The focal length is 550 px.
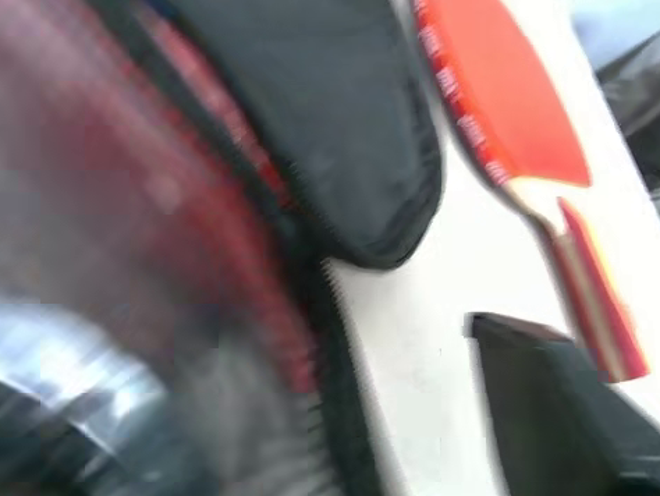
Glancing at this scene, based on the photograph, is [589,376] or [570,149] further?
[570,149]

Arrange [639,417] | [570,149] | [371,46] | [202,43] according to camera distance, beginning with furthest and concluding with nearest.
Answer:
[570,149]
[371,46]
[202,43]
[639,417]

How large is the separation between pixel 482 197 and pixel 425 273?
7.8 centimetres

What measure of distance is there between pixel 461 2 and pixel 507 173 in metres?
0.10

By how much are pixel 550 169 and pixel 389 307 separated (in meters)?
0.17

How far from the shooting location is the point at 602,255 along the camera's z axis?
30.2 centimetres

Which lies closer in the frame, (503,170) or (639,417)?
(639,417)

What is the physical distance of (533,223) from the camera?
305mm

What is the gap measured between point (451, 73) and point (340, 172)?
4.71 inches

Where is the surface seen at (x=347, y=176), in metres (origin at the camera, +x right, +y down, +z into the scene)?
(0.006, -0.024, 0.186)

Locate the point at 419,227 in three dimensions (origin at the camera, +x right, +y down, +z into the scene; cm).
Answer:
(3.3, -0.7, 20.7)

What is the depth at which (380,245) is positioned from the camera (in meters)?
0.18

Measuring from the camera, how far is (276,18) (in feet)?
0.63

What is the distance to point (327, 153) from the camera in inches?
7.19

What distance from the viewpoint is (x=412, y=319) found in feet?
0.64

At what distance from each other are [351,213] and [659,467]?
4.81 inches

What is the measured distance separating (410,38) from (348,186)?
128 mm

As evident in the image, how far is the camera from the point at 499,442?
96mm

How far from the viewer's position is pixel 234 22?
0.570ft

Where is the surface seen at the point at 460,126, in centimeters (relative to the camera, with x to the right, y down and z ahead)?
(6.3, -5.9, 27.5)

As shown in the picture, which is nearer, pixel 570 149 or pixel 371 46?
pixel 371 46

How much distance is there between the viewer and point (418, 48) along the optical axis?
0.28 m

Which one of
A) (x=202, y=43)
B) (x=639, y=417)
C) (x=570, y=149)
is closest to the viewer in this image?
(x=639, y=417)
